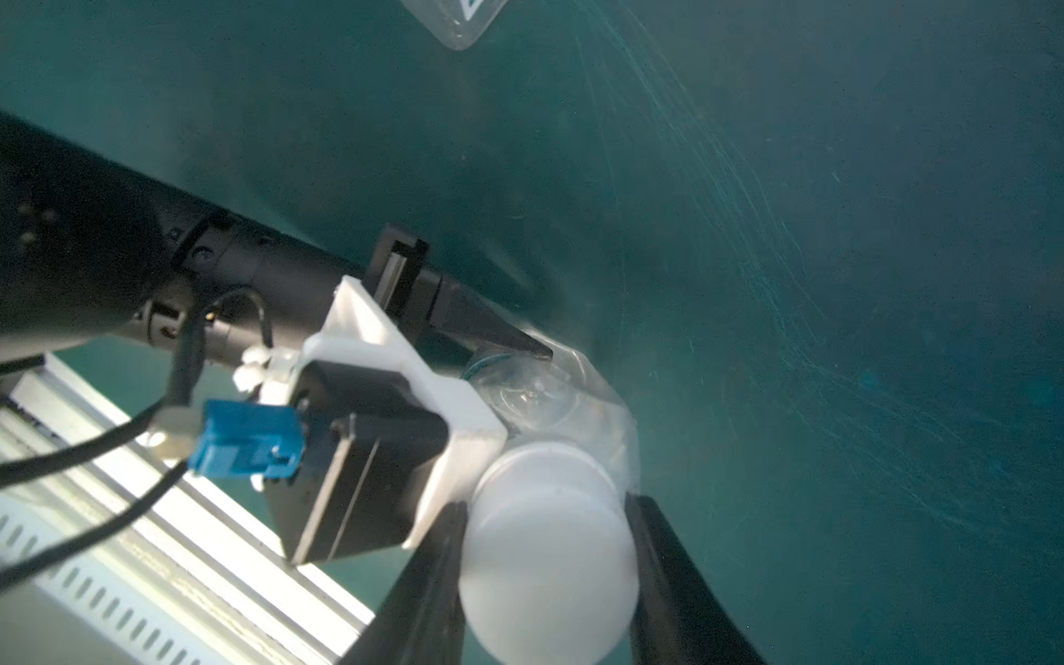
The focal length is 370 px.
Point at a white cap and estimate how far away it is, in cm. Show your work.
Location: (548, 585)
Opposite edges: (463, 553), (634, 553)
Apparent size = 634 − 463 = 171 px
Physical size ≈ 3.8 cm
Distance from the camera = focal length × physical size ÷ apparent size = 370 × 3.8 ÷ 171 = 8.2 cm
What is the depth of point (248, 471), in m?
0.081
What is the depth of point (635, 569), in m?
0.082
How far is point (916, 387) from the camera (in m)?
0.253
